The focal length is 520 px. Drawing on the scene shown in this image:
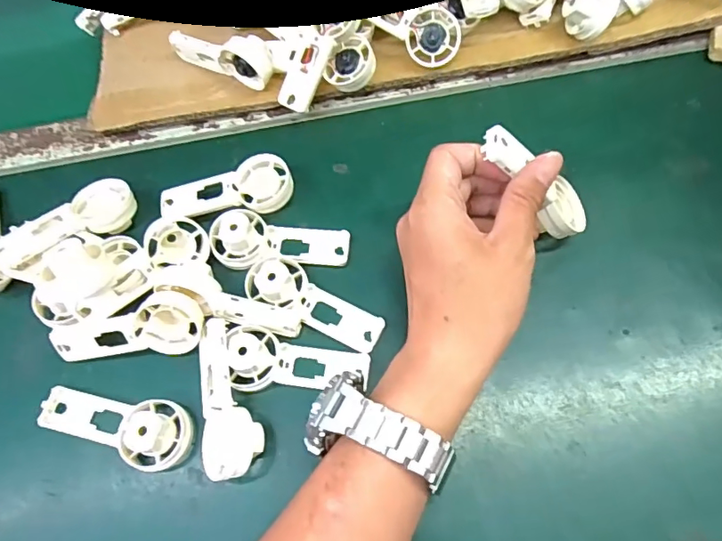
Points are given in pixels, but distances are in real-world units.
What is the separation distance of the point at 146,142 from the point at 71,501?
257mm

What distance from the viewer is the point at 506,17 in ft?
1.364

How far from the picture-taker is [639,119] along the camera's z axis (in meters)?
0.386

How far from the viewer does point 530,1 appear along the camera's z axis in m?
0.391

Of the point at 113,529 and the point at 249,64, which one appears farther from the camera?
the point at 249,64

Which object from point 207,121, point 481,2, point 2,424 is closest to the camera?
point 2,424

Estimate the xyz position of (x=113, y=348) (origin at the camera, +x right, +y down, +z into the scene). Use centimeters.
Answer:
(-15.5, 4.9, 32.3)

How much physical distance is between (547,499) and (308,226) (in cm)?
22.6

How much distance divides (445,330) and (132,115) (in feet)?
0.966

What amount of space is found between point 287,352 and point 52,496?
0.159m

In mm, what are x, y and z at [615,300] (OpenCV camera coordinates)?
(165, 19, 333)

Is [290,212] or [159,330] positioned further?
[290,212]

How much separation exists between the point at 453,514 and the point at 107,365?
23.1cm

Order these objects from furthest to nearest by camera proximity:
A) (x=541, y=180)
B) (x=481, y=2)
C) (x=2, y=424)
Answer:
(x=481, y=2)
(x=2, y=424)
(x=541, y=180)

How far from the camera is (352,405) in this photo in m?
0.260

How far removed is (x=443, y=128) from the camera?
399 mm

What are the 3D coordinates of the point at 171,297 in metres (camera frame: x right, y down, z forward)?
(-0.117, 0.017, 0.319)

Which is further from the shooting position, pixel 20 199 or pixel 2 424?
pixel 20 199

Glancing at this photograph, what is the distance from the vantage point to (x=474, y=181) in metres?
0.318

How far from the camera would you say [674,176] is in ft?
1.202

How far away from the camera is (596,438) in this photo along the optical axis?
0.989ft

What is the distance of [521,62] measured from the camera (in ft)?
1.316

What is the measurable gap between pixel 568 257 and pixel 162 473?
290 mm
